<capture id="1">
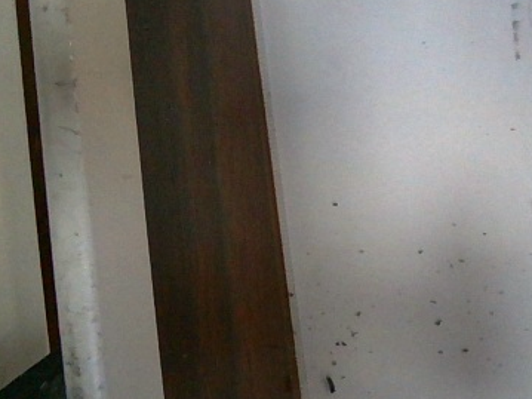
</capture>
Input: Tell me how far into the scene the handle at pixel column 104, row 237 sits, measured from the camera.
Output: 8.6 cm
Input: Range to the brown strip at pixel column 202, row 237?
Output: 19.3 cm
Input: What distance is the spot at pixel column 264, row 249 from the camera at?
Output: 23.5 cm
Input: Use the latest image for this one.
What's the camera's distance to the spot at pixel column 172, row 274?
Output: 17.6 cm
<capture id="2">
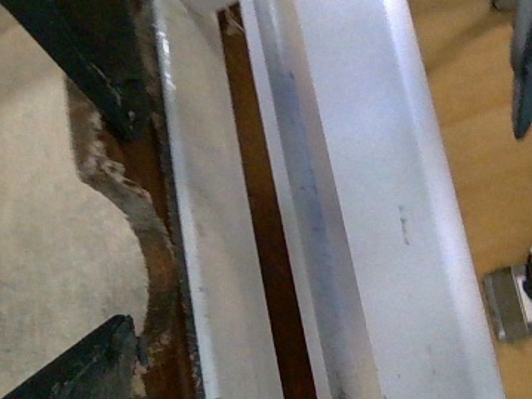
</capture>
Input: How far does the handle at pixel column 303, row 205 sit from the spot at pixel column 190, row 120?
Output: 4.7 cm
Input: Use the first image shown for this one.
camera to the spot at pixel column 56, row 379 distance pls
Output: 8.0 cm
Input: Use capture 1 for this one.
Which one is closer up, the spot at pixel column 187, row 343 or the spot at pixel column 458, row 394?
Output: The spot at pixel column 187, row 343
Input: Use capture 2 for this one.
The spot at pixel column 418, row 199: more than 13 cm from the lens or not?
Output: Yep
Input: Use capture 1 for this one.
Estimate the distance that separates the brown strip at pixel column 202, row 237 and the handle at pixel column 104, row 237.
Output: 10.8 cm
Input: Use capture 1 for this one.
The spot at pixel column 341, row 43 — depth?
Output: 24.5 cm
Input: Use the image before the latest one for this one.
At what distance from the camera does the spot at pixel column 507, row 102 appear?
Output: 21.3 cm
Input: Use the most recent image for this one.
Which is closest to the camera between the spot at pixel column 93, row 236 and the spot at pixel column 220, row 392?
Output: The spot at pixel column 220, row 392
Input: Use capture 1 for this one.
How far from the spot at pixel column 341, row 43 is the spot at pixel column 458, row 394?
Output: 14.8 cm
